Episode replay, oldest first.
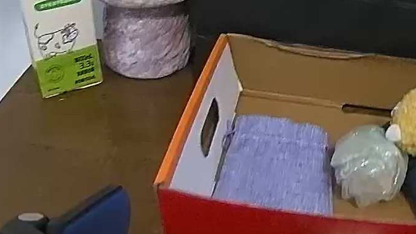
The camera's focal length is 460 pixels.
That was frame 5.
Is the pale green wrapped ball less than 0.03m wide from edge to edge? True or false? false
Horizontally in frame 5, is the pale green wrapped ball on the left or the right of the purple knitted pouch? right
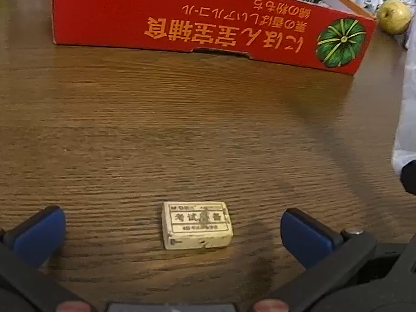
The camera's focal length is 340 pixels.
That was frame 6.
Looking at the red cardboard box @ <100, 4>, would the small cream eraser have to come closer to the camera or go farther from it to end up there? farther
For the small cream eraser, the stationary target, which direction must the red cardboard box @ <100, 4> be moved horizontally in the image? right
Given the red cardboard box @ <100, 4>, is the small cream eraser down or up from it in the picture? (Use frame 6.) down
